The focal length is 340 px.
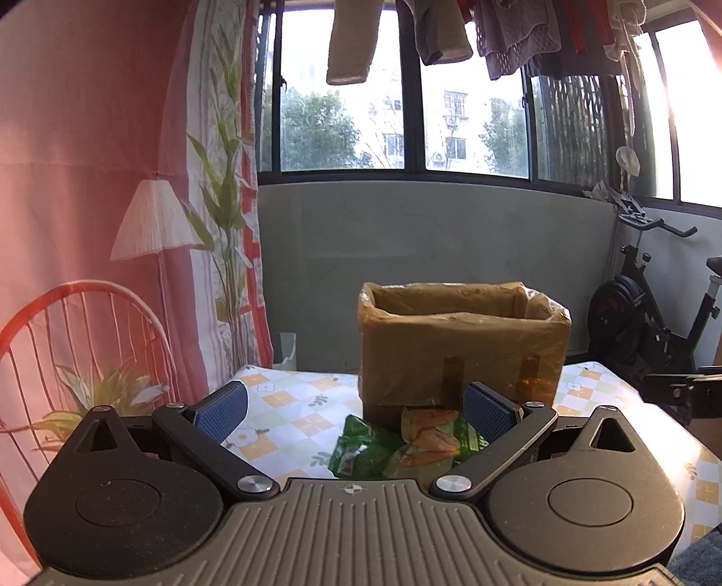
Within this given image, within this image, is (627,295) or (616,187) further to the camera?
(616,187)

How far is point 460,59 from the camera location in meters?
0.895

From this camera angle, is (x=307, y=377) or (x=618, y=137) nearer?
(x=307, y=377)

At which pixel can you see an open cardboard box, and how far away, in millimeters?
(460, 347), 408 millimeters

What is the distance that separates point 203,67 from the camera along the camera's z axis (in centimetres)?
51.9

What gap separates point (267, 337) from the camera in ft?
3.291

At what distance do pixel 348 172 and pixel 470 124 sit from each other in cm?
74.8

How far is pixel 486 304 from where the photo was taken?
57.8 cm

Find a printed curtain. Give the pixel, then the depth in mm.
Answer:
(113, 203), 351 mm

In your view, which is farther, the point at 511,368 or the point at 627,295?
the point at 627,295

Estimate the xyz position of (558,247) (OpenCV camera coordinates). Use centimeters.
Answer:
(117.6, -34.2, 165.8)

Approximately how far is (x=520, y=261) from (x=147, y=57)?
1828 millimetres

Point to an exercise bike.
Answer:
(650, 325)

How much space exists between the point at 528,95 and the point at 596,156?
0.679m

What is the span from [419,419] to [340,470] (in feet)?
0.368

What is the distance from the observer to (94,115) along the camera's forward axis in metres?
0.280

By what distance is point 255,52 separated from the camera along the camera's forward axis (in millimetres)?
765

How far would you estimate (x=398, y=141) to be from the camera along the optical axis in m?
1.614

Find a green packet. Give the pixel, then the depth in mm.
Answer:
(361,450), 375 mm

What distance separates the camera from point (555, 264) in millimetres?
1686

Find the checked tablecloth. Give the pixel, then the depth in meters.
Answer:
[289,405], 0.609 meters

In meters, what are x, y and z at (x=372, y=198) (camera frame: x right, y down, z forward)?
(0.090, -0.518, 1.560)
